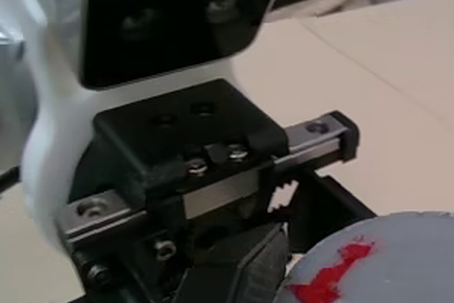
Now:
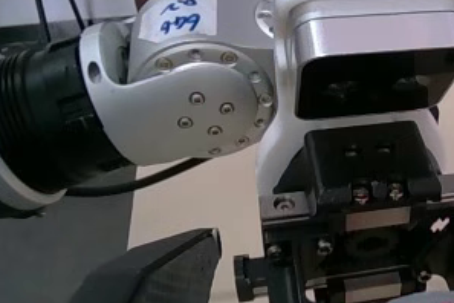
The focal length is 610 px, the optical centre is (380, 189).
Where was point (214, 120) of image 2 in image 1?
out of view
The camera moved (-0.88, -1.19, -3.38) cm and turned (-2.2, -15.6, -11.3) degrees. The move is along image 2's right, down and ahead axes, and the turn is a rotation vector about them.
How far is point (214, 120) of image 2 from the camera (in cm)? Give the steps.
Same point in image 1: out of view, so can't triangulate
Estimated depth ≈ 23.6 cm
